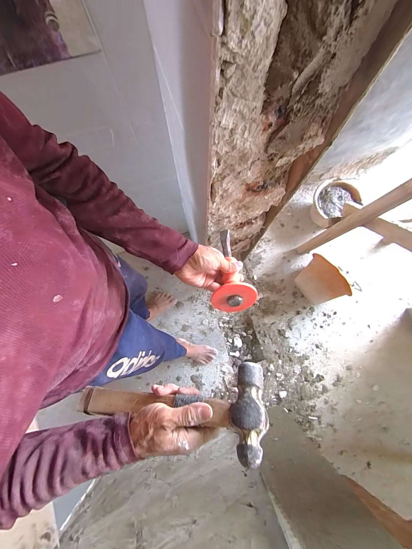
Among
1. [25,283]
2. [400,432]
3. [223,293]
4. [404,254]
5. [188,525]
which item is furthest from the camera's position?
[404,254]

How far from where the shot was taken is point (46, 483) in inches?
10.27

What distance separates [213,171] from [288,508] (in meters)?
0.816

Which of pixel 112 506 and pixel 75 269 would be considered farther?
pixel 112 506

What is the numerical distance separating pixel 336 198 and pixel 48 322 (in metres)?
1.376

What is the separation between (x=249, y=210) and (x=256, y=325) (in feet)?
2.788

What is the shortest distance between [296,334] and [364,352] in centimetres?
35.1

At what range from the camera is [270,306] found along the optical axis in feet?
4.044

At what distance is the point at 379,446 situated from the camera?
3.527ft

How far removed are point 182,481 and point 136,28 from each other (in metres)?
1.278

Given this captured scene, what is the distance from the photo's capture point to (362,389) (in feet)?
3.735

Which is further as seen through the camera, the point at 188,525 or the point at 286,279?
the point at 286,279

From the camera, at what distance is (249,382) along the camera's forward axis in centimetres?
29.9

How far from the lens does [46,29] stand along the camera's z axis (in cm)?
34.0

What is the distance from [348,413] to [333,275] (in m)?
0.674

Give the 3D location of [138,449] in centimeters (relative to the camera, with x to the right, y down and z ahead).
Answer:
(-8.1, 21.1, 27.7)

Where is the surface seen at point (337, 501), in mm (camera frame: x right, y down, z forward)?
(320, 553, 561)

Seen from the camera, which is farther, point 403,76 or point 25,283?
point 403,76

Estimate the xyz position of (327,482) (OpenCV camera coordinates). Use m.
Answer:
(0.326, 0.559, 0.618)

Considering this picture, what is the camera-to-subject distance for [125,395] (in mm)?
357

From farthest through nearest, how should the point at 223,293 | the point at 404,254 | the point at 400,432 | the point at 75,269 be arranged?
1. the point at 404,254
2. the point at 400,432
3. the point at 223,293
4. the point at 75,269

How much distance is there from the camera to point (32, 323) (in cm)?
21.8

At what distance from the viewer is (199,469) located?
88.1cm
